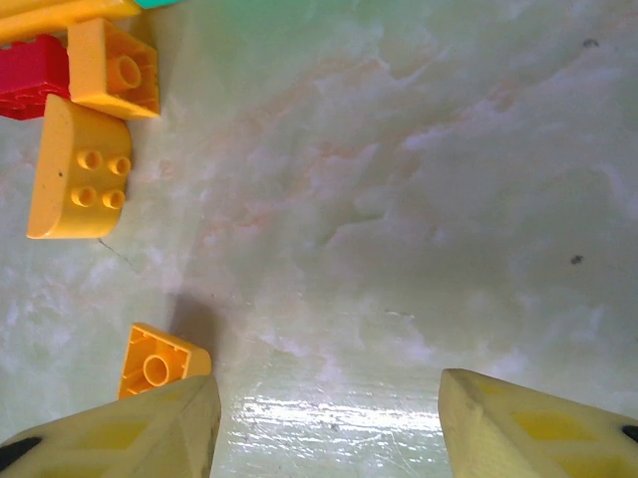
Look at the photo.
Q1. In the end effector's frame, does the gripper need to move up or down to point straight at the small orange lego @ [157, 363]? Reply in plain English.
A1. Go down.

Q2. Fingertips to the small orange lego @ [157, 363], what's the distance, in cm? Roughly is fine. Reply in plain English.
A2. 10 cm from the fingertips.

